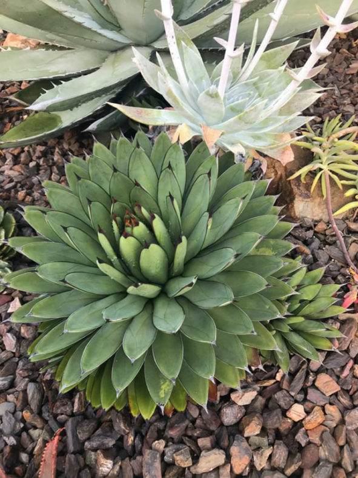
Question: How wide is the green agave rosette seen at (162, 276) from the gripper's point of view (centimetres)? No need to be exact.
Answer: Around 37 cm across.

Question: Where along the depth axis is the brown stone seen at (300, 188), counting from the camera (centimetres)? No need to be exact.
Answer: Roughly 84 cm from the viewpoint.

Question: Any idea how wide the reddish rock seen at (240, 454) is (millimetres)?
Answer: 25 mm

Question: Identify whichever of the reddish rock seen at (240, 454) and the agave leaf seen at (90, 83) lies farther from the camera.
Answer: The farther one is the agave leaf.

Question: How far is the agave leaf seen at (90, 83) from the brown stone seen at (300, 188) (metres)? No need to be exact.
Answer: Roughly 0.34 m in a straight line.

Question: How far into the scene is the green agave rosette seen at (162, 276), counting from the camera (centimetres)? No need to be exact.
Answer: Roughly 63 cm.

